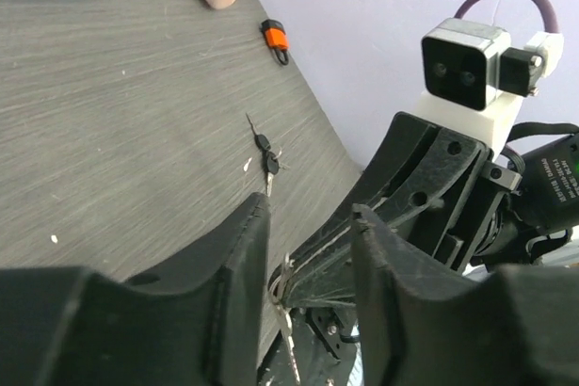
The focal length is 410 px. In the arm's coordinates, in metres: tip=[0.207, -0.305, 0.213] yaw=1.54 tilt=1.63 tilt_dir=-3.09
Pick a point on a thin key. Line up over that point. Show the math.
Thin key: pixel (262, 141)
Spot straight below the gripper: (38, 343)
Error right in the picture ≈ 0.138 m
Error up in the picture ≈ 0.293 m
Picture right, in the arm's axes = (cos(yaw), sin(yaw)) = (cos(1.54), sin(1.54)) = (0.031, 1.000)
Picture up, in the arm's axes = (-sin(yaw), cos(yaw)) = (-1.000, 0.031)
Move = error right · picture right + error up · picture up = 0.138 · (0.031, 1.000) + 0.293 · (-1.000, 0.031) = (-0.289, 0.147) m
New position = tip + move = (0.207, -0.305) + (-0.289, 0.147) = (-0.082, -0.158) m
Length of the move = √((-0.289)² + 0.147²) = 0.324 m
Lined up before moving (within 0.02 m)? 0.324 ≥ 0.02, so no
